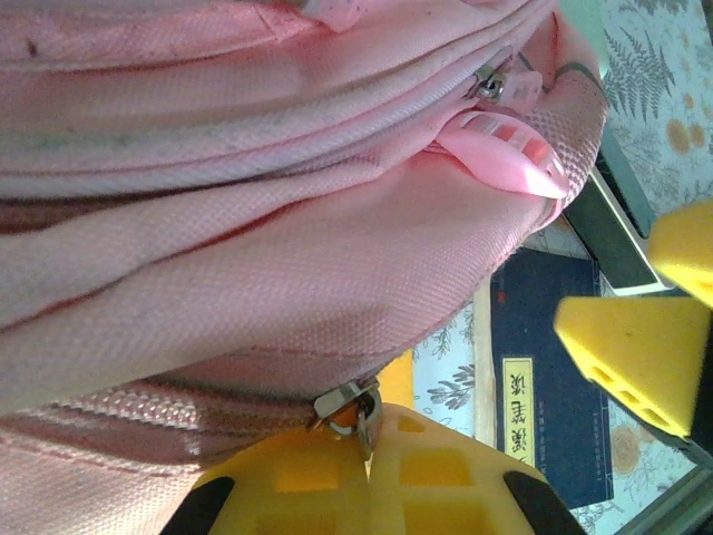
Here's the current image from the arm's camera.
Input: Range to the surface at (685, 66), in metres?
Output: about 0.486 metres
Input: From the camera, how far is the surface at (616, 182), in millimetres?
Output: about 339 millimetres
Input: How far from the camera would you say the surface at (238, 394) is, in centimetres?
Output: about 8.7 centimetres
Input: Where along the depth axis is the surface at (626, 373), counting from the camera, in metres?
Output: about 0.169 metres
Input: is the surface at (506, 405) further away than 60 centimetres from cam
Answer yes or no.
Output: no
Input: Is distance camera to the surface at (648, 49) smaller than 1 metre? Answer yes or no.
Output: yes
